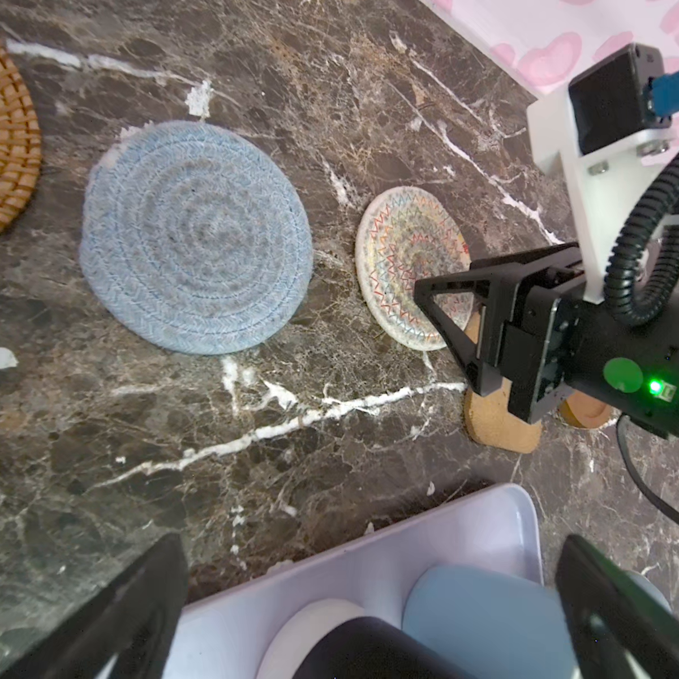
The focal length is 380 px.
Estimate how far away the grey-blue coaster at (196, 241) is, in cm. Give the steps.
Real span ≈ 10.6 cm
Opposite edges: (187, 352), (208, 125)
Span in the image = √((208 - 187)² + (352 - 125)²) = 228 px
Depth = focal length · real span / span in the image = 380 · 10.6 / 228 = 17.7 cm
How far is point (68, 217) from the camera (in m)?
0.159
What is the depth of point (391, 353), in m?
0.248
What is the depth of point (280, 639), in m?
0.183
